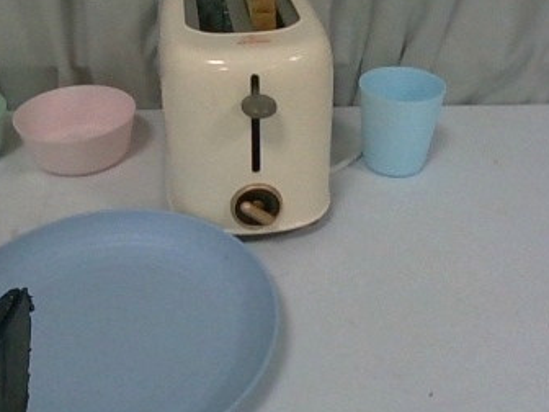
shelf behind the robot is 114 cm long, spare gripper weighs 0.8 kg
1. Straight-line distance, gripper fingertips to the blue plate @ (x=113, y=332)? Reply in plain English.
About 36.2 cm straight-line.
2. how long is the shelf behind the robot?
The shelf behind the robot is 114 cm long.
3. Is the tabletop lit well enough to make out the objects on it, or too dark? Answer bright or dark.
Bright
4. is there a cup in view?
Yes, there is.
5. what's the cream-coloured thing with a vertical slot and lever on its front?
It's a toaster.
